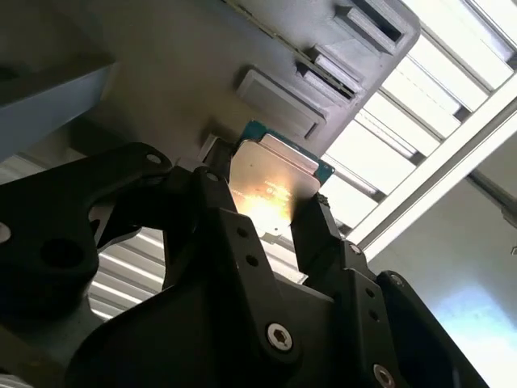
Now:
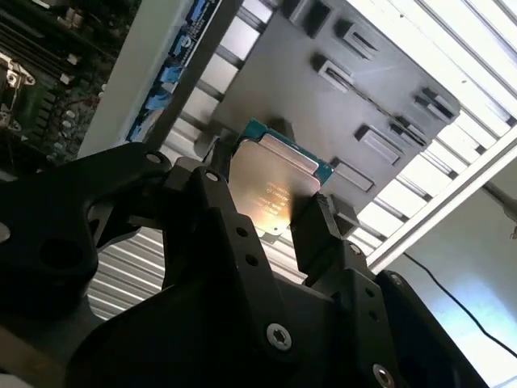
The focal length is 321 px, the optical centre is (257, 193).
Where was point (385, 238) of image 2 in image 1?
hidden
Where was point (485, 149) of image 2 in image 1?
[468, 114]
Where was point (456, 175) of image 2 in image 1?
[424, 157]
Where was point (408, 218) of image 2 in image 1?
[351, 229]
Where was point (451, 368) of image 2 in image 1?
on the gripper
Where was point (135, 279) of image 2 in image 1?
out of view
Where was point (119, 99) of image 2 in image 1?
out of view
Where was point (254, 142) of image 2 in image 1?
moved
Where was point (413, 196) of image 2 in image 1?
[354, 193]
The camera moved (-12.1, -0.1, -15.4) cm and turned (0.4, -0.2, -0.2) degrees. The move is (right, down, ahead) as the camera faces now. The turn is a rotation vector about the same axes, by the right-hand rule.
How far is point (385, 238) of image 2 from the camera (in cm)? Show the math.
Match in image 1: hidden, so can't triangulate
Depth ~ 44.2 cm
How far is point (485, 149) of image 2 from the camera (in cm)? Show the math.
Match in image 1: (468, 114)
Lens distortion: small
With the camera's turn undone = (468, 114) rotated by (-0.4, 0.2, 0.2) degrees = (470, 117)
Parallax in y = 117 - 149 = -32 px
Pixels from centre = 117 - 193 = -76 px
Depth = (focal length * move down - pixels from centre * move ahead) / parallax = (321 * (-0.1) - (-76) * (-15.4)) / (-32) = (-32.1 - 1170.4) / (-32) = -1202.5 / (-32) = 37.6 cm
